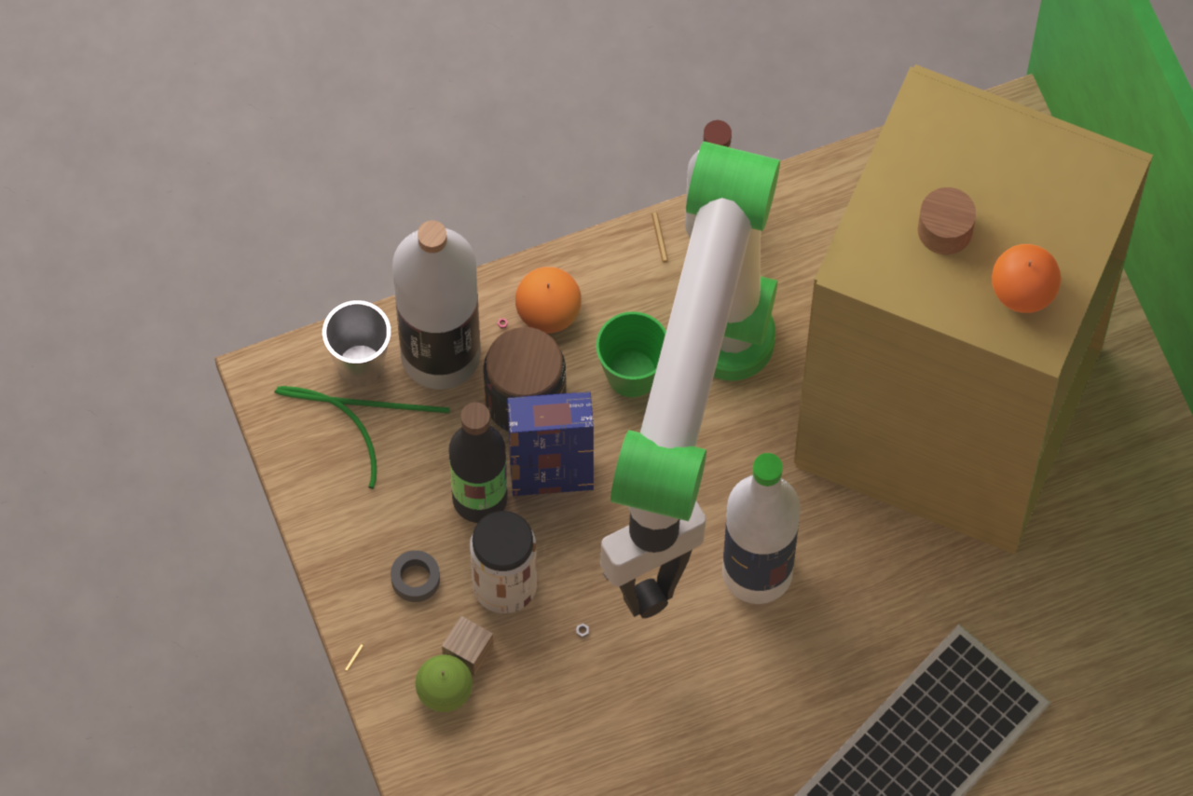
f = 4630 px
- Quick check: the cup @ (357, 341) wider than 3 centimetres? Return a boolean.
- true
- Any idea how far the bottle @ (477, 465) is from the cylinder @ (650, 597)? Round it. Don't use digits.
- twenty-three centimetres
